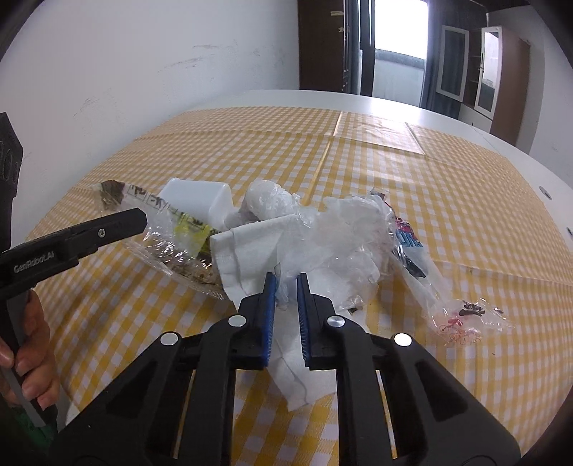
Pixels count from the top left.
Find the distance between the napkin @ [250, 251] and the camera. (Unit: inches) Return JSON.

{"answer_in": 5.1}

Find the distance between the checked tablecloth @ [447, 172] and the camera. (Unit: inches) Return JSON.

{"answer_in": 12.2}

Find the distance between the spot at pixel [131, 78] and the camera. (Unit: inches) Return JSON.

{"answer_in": 18.3}

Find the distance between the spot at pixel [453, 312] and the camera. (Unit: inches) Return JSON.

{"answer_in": 4.4}

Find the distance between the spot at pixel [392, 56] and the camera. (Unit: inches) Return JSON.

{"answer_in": 86.2}

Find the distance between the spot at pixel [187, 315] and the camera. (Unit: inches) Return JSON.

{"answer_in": 6.1}

